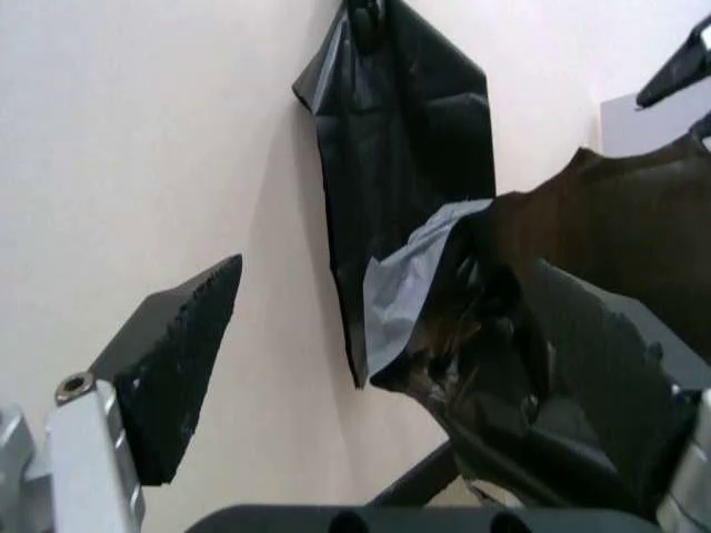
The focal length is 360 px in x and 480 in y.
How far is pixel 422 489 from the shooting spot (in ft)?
1.80

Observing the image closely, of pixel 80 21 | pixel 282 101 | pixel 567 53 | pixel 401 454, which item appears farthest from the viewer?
pixel 567 53

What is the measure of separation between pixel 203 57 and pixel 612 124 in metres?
0.83

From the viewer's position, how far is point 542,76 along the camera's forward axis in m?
0.68

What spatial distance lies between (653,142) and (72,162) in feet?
3.16

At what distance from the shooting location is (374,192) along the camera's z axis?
449mm

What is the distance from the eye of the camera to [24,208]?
0.30m

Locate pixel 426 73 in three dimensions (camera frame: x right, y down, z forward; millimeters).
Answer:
(95, -193, 469)

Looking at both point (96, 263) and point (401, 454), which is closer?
point (96, 263)

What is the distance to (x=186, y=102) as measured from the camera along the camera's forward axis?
0.37 meters

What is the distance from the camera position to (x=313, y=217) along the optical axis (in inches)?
17.65

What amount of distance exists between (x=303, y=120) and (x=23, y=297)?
0.985 ft

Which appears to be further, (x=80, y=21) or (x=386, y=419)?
(x=386, y=419)

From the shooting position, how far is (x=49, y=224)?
0.31 m

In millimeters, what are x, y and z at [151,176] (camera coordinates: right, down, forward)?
(-199, -69, 352)

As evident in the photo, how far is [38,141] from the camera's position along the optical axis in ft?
1.01

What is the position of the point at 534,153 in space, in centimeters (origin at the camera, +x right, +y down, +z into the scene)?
(34.0, -16.3, 66.9)

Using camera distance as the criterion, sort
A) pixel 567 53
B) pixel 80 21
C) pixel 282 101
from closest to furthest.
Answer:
pixel 80 21, pixel 282 101, pixel 567 53

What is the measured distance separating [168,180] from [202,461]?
0.738 ft

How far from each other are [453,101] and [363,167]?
0.14 metres

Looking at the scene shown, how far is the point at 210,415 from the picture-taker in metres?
0.39

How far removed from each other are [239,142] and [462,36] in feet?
1.26

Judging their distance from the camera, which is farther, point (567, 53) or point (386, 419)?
point (567, 53)
